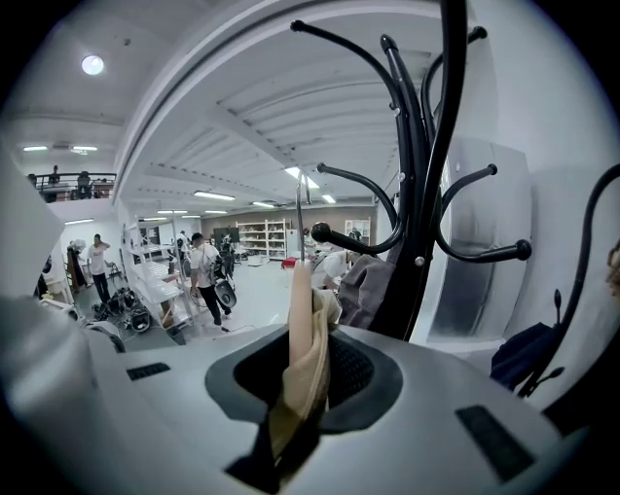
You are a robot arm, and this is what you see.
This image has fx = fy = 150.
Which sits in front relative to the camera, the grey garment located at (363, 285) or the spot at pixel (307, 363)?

I'd say the spot at pixel (307, 363).

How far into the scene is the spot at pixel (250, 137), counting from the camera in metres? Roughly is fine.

Roughly 1.5 meters from the viewpoint.

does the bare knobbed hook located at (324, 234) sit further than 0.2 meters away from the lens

nope

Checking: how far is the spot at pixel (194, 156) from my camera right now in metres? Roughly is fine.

1.8 meters, roughly.

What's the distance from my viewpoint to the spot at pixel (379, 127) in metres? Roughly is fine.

1.5 meters from the camera.

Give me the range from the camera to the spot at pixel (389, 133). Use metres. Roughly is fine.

I'd estimate 1.5 meters.

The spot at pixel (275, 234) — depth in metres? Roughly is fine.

5.1 meters.

